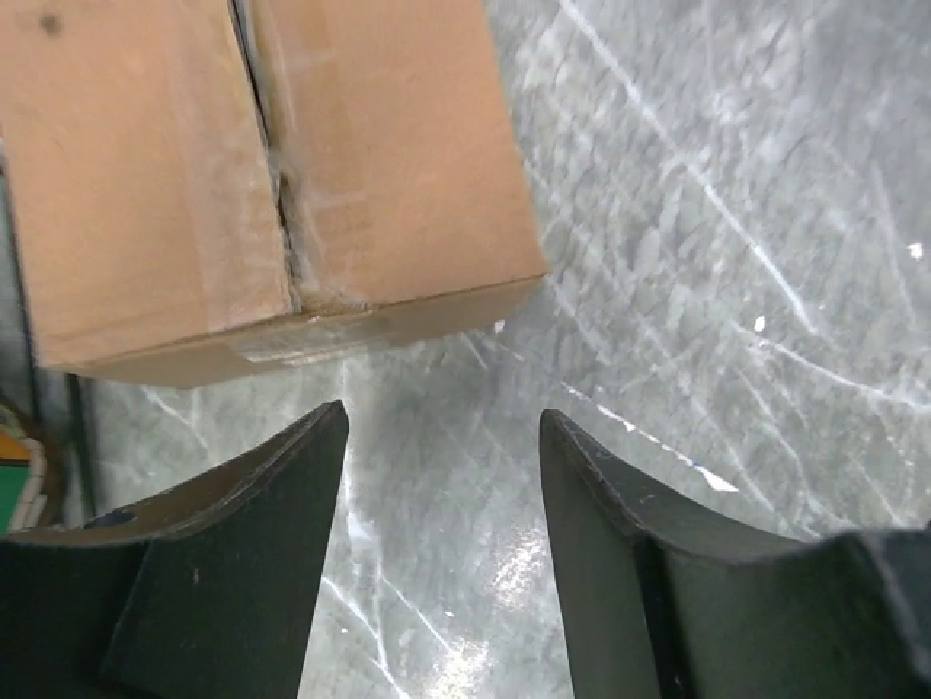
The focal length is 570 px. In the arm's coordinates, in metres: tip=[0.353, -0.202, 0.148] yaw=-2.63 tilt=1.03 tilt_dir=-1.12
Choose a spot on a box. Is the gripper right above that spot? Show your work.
Box: at (259, 185)
Spot straight below the gripper: (429, 427)
Offset right in the image ≈ -0.057 m
Offset up in the image ≈ 0.073 m
Image right, in the arm's axes = (cos(yaw), sin(yaw)) = (cos(-2.63), sin(-2.63)) = (-0.872, -0.490)
Image up, in the arm's axes = (-sin(yaw), cos(yaw)) = (0.490, -0.872)
Move = offset right × image right + offset up × image up = -0.057 × (-0.872, -0.490) + 0.073 × (0.490, -0.872) = (0.085, -0.036) m
New position = tip + move = (0.353, -0.202) + (0.085, -0.036) = (0.438, -0.238) m
Length of the move = √(0.085² + (-0.036)²) = 0.092 m
Lined up (within 0.02 m)? 0.092 ≥ 0.02, so no
